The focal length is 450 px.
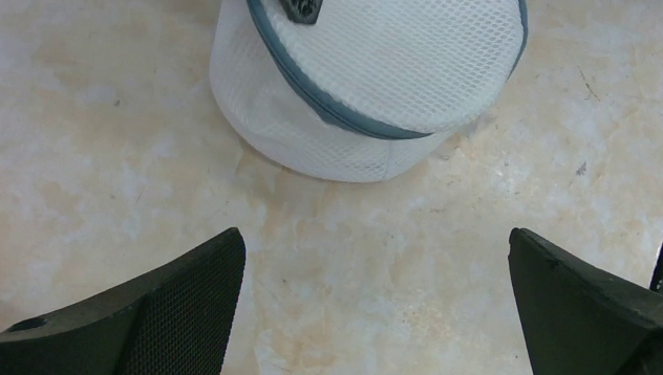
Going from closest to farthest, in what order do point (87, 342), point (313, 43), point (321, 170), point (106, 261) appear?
point (87, 342), point (313, 43), point (321, 170), point (106, 261)

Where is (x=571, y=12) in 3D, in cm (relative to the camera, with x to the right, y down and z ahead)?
(19.2, -14.1, 34.3)

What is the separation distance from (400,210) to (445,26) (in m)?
0.131

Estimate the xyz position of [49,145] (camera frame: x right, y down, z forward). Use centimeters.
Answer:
(-18.4, -2.8, 31.4)

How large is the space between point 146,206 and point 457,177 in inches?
8.36

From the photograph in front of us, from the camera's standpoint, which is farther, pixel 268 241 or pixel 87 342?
pixel 268 241

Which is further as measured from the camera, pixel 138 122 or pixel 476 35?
pixel 138 122

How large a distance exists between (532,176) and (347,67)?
0.181 meters

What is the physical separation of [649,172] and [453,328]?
19.5cm

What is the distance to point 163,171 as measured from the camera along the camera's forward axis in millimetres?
313

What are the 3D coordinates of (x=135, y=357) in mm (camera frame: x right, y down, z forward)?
(-36, 32, 88)

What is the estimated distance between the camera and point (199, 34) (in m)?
0.330

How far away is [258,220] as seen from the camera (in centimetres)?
31.0

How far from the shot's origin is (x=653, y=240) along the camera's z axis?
1.035 ft

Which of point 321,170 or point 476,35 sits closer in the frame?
point 476,35

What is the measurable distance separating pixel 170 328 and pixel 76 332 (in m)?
0.030

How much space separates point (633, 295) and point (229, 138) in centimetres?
27.2

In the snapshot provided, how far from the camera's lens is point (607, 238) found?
315 millimetres

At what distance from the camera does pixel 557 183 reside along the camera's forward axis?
0.320m

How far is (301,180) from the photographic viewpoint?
0.315 metres

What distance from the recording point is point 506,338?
0.991ft

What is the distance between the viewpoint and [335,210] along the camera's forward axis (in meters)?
0.313

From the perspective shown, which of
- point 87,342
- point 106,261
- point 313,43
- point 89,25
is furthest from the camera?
point 89,25
